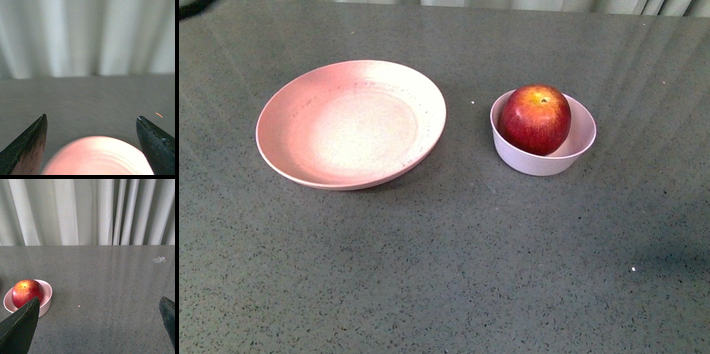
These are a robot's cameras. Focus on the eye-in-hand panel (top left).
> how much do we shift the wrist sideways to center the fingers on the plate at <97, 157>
Right 3.6 cm.
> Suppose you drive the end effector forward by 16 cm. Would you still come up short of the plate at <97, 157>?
Nope.
